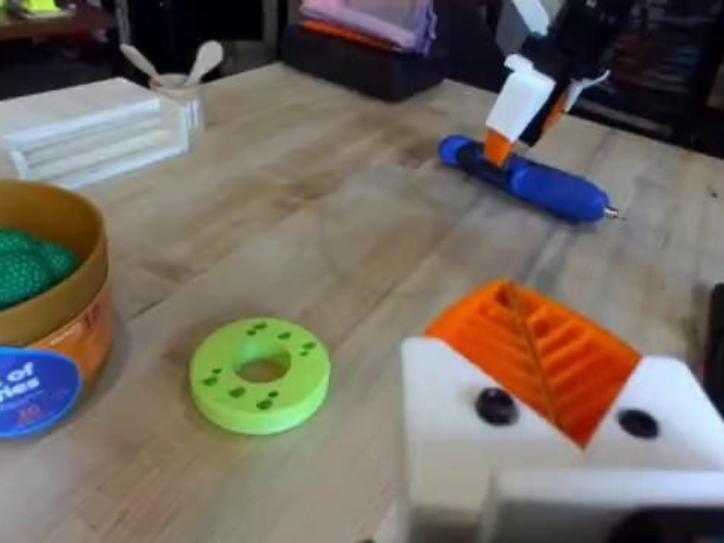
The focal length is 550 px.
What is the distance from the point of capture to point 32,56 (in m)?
2.887

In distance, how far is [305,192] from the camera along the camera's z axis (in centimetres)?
58.6

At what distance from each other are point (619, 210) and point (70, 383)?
587 mm

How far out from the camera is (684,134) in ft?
5.272

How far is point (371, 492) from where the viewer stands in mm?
312

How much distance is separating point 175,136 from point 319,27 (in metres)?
0.390

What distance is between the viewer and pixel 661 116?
1637 mm

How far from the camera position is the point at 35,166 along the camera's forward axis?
0.511 meters

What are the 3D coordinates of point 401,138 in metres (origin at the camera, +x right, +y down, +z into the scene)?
(0.054, -0.180, 0.743)

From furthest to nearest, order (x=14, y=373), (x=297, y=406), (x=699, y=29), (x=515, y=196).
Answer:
(x=699, y=29) → (x=515, y=196) → (x=297, y=406) → (x=14, y=373)

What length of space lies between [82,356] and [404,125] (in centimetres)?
57.9

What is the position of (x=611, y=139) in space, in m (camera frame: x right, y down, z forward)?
(0.383, -0.202, 0.837)

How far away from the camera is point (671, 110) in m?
1.618

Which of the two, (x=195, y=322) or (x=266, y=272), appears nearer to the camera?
(x=195, y=322)

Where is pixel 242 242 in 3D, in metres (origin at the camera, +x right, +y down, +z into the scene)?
(-0.108, -0.027, 0.499)

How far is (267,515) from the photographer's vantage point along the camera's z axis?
29.4 cm

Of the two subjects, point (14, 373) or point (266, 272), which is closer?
point (14, 373)

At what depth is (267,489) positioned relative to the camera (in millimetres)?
305

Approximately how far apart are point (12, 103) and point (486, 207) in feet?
1.644

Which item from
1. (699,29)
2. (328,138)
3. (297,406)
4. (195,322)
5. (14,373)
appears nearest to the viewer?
(14,373)

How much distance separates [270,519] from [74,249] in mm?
210

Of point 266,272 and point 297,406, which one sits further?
point 266,272

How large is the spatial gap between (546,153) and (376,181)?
0.928 ft
